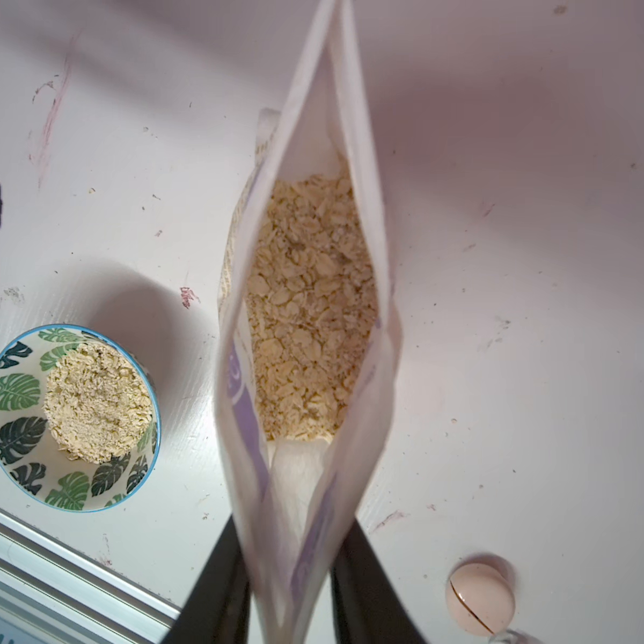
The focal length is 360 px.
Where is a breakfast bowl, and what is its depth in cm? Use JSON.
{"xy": [15, 390], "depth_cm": 25.5}
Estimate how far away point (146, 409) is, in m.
0.272
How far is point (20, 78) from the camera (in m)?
0.268
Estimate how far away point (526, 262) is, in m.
0.260
